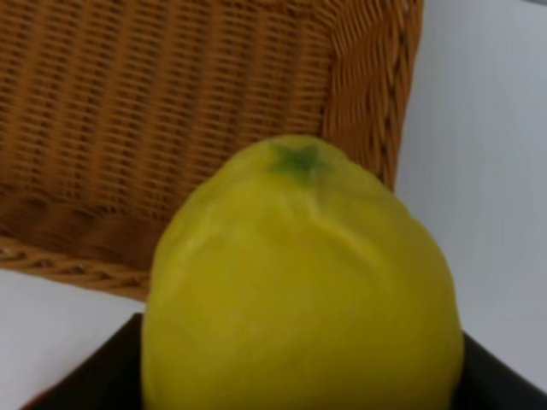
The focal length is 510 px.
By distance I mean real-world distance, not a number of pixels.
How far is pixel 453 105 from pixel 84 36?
0.717ft

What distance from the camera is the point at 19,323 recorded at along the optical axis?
29.6 cm

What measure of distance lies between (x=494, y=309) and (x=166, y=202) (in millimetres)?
197

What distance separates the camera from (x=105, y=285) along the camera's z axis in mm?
229

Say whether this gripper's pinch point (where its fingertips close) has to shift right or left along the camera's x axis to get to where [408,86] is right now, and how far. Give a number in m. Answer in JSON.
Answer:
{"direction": "right", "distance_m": 0.060}

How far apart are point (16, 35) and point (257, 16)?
0.447 ft

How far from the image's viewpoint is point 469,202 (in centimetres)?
30.7

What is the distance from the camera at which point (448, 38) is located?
0.315 metres

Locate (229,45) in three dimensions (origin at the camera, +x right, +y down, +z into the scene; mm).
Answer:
(-25, -93, 296)

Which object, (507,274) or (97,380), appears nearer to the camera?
(97,380)

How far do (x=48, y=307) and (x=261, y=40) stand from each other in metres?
0.195

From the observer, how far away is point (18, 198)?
0.274 m

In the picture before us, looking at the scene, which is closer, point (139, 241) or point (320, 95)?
point (139, 241)

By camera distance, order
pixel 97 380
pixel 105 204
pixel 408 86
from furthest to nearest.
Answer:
pixel 105 204, pixel 408 86, pixel 97 380

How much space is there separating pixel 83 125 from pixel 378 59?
6.39 inches

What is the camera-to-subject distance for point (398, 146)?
24.2 cm

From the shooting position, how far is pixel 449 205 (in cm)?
30.7

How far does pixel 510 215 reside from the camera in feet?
1.007

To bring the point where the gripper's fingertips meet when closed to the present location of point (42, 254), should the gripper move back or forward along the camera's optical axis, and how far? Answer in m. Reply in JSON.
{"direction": "forward", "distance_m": 0.108}

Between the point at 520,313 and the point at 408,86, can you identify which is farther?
the point at 520,313

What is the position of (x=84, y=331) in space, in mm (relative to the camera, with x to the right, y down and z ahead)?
(-39, 26, 108)

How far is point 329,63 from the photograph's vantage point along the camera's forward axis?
0.301 metres

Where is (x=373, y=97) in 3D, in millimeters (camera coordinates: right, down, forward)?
(50, -54, 254)

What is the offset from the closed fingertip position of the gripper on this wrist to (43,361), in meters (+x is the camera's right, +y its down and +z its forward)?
(-0.046, -0.003, -0.025)

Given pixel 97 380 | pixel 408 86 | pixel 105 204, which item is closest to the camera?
pixel 97 380

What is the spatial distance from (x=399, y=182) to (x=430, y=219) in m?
0.028

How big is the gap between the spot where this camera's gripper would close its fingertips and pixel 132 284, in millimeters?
127
